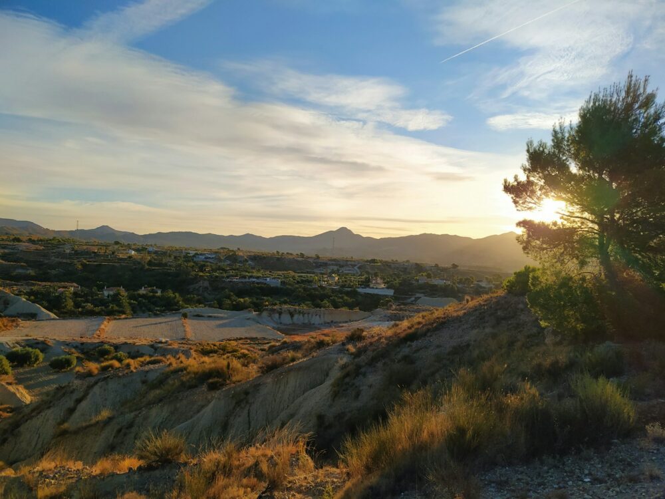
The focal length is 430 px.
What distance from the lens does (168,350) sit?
113 ft

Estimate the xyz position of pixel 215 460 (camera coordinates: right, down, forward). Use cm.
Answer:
(-199, 356, 732)

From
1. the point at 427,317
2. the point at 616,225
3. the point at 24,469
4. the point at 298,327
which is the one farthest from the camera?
the point at 298,327

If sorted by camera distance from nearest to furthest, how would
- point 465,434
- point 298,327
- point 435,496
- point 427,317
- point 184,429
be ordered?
1. point 435,496
2. point 465,434
3. point 184,429
4. point 427,317
5. point 298,327

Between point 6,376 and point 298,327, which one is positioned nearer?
point 6,376

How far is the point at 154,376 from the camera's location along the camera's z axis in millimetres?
23203

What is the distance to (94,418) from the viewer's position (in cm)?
1953

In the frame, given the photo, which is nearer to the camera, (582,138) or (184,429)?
(582,138)

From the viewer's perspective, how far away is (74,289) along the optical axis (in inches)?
2672

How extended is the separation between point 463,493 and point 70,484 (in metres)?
6.99

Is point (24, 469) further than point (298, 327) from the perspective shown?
No

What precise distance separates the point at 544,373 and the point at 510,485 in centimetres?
500

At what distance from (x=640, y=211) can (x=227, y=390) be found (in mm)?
15916

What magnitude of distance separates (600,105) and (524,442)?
11.7 meters

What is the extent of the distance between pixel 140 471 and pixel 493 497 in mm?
6718

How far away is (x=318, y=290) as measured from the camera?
76750mm

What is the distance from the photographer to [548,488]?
5.10m

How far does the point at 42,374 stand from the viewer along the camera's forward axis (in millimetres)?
30250

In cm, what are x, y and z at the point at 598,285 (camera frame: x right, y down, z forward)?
(785, 105, 1278)

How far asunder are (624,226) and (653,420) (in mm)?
8343

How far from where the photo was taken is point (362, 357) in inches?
674

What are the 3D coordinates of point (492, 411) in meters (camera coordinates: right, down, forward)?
(2.47, 2.50, 6.67)

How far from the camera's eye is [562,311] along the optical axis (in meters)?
12.4
